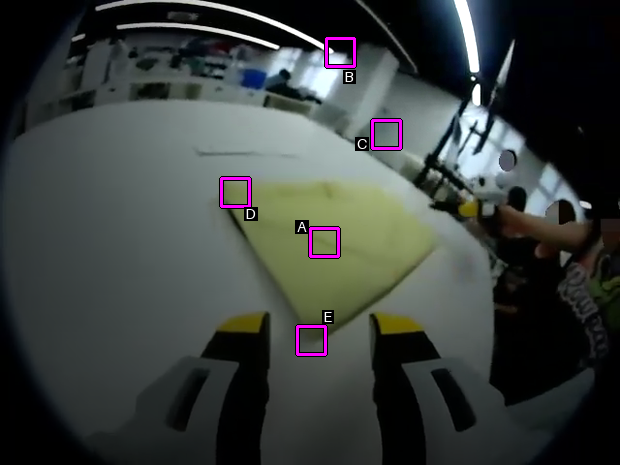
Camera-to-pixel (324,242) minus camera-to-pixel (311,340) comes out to 0.099 m.
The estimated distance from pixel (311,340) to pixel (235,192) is 0.188 m.
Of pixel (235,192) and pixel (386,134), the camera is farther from pixel (386,134).
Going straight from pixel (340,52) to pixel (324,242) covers 5.604 m.
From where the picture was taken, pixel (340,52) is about 3.705 m away.
